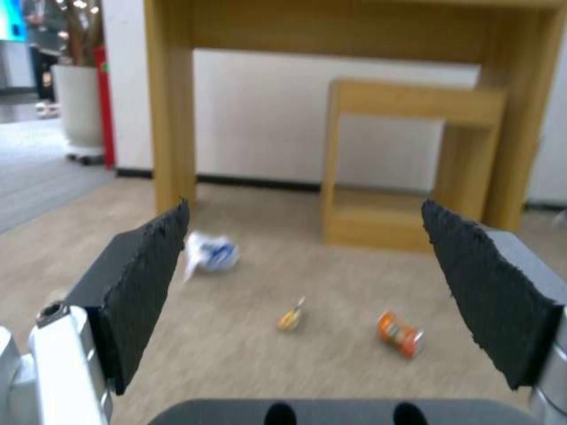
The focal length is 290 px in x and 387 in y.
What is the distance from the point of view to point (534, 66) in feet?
3.13

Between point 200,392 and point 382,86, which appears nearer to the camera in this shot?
point 200,392

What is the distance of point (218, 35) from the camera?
1269 millimetres

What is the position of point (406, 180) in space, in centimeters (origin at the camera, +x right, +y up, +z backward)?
(70.6, 13.7, -164.5)

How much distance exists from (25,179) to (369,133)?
1.96m

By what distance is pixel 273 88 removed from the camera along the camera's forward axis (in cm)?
159.4

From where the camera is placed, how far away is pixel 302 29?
4.001 ft

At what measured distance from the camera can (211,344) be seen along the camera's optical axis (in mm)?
668

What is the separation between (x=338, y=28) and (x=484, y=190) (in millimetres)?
751

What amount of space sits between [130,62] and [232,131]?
0.63 meters

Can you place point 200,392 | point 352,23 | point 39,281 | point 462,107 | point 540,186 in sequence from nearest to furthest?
point 200,392, point 39,281, point 462,107, point 352,23, point 540,186

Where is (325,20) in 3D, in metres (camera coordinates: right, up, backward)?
(0.173, 0.608, -1.198)

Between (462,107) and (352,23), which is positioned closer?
(462,107)

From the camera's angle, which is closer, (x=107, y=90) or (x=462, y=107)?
(x=462, y=107)

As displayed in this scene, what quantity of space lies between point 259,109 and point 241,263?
86.0cm

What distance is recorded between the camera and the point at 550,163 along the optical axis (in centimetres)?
160.6

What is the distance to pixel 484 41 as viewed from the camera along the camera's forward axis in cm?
119.5

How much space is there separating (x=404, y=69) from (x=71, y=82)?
1.99m

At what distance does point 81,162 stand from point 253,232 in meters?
1.46

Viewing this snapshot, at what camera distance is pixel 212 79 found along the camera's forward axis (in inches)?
63.07

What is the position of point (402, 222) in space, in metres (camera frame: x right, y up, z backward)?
(0.467, -0.031, -1.120)

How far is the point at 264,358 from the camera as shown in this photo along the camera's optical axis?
0.64m

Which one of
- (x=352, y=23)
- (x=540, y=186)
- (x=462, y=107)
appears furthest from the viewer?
(x=540, y=186)
